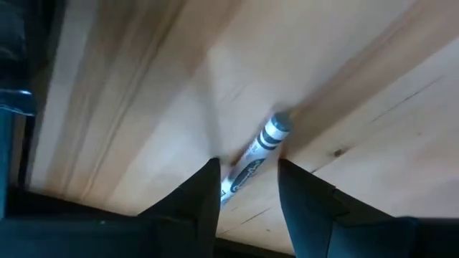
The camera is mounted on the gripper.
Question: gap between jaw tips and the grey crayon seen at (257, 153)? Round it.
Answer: Roughly 2 centimetres.

